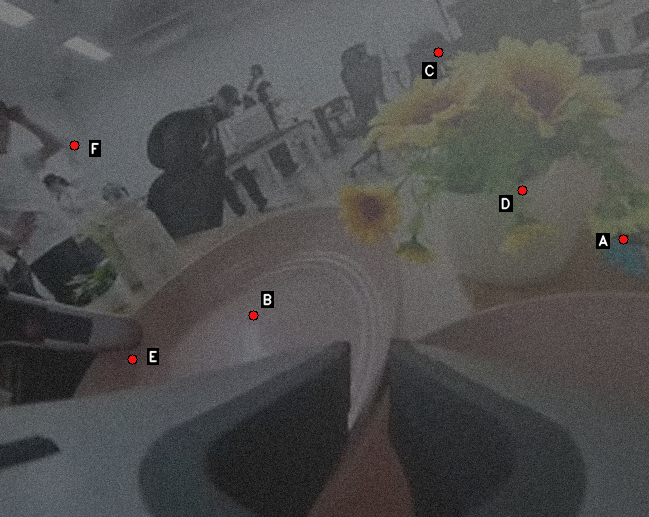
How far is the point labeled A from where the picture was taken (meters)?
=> 0.150
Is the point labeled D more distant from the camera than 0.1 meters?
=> yes
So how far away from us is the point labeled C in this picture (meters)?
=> 3.324
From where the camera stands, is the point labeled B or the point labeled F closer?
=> point labeled B
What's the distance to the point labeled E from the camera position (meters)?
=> 0.239
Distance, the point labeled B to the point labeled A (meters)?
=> 0.233
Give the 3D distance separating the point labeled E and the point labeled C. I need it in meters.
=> 4.228
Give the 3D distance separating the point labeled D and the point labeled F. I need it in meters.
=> 6.684
